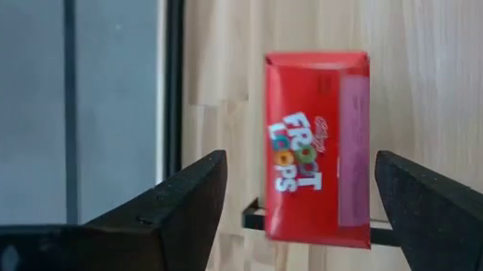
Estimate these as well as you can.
Q1. Estimate the sideways and vertical offset of the red cereal box at [318, 147] from the gripper's line of sight. Report lengths in mm. Format: JSON Count left and up as positive.
A1. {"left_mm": -6, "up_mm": 4}

Q2. please estimate depth for the red cereal box at [318, 147]
Report lengths in mm. Format: JSON
A2. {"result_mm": 112}

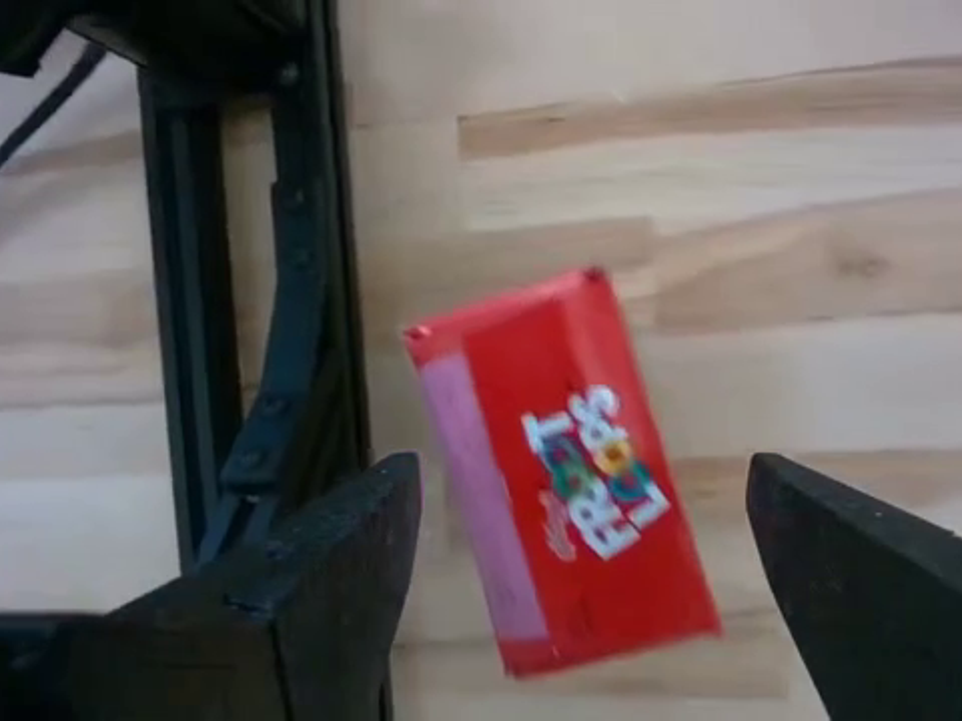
Q3. please estimate depth for the flat red box at [562, 475]
Report lengths in mm. Format: JSON
A3. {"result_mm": 151}

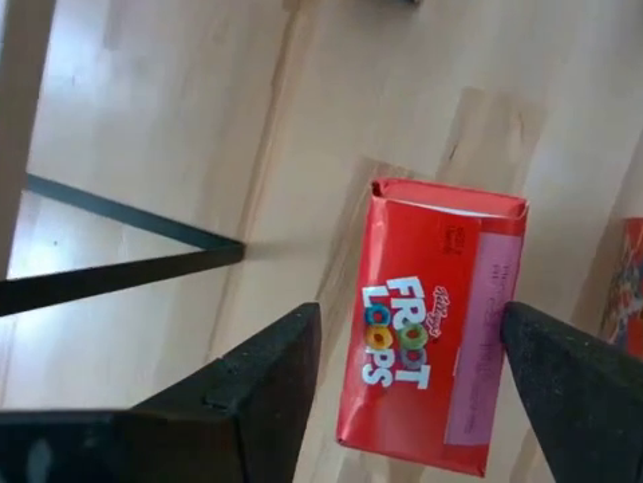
Q4. please estimate depth for the red cereal box at [421, 383]
Report lengths in mm. Format: JSON
A4. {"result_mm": 108}

